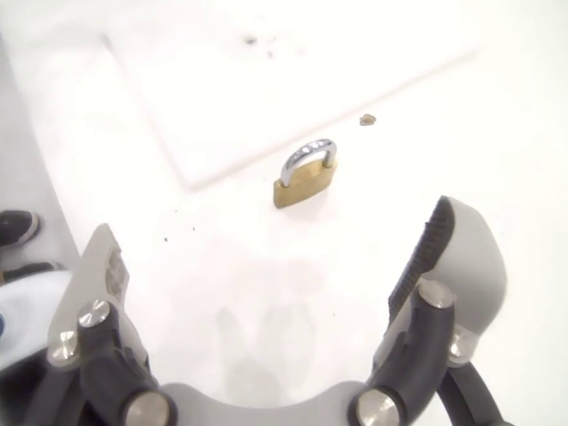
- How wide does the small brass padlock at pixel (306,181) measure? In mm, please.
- 51 millimeters.
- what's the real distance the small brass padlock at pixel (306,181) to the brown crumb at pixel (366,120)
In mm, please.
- 87 millimeters.
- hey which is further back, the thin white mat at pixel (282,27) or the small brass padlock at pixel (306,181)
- The thin white mat.
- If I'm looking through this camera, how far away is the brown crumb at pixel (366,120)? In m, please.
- 0.250 meters.
